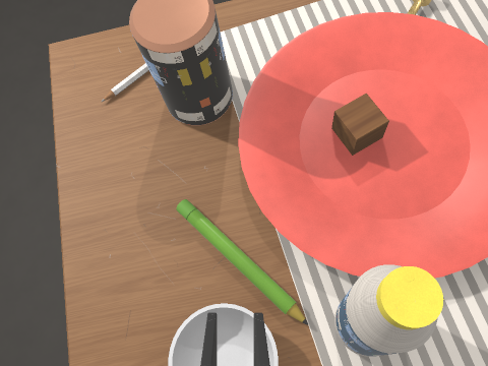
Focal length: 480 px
How far do I need to slide sideways to line up with the cube at pixel (359, 124)?
[1] right 10.4cm [2] left 10.4cm
Answer: [1]
How much lateral travel brings the tool tip in line with the bolt?
[1] left 17.9cm [2] right 17.9cm
Answer: [2]
What distance is the plate at pixel (423, 165) from the robot's fingertips?
[1] 15.1cm [2] 7.4cm [3] 3.7cm [4] 30.5cm
Answer: [4]
Give the horizontal offset in the image from the fingertips to the can.
[1] right 3.8cm [2] left 3.8cm
Answer: [2]
how far from the bowl at pixel (228, 338) are the gripper tips right now
[1] 40.4cm [2] 22.5cm [3] 72.7cm [4] 130.6cm
Answer: [2]
Along the approach axis, how far is the bolt ahead of the jaws?
[1] 32.7cm [2] 78.5cm [3] 50.7cm [4] 121.7cm
Answer: [1]
